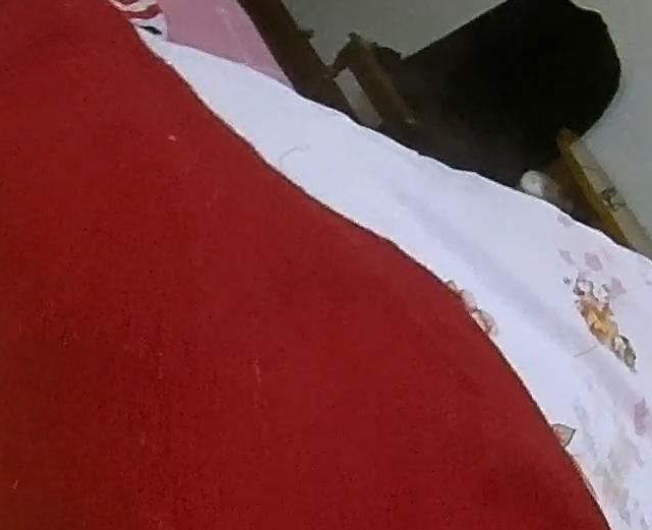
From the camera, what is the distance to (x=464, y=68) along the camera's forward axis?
7.880 feet

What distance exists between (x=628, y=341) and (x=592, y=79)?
6.062 ft

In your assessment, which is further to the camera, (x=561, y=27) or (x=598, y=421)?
(x=561, y=27)

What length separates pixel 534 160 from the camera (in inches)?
87.55

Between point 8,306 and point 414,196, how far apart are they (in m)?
0.35

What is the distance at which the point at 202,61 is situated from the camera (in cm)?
37.9

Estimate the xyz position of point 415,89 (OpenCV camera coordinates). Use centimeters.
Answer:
(28.3, -55.3, 232.7)

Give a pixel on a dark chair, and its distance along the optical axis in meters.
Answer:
(515, 67), 2.305 meters

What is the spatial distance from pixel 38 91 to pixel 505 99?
2.27 m

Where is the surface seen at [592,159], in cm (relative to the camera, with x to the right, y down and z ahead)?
(81.8, -35.1, 224.1)

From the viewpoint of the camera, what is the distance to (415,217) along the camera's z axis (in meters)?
0.44

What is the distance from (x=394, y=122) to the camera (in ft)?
6.94

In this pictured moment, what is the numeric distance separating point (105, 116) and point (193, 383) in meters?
0.07

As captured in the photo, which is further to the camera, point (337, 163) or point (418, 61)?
point (418, 61)

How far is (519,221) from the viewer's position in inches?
23.26

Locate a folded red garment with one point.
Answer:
[229,373]

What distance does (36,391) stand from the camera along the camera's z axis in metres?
0.12

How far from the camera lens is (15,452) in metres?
0.12

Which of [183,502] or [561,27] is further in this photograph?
[561,27]
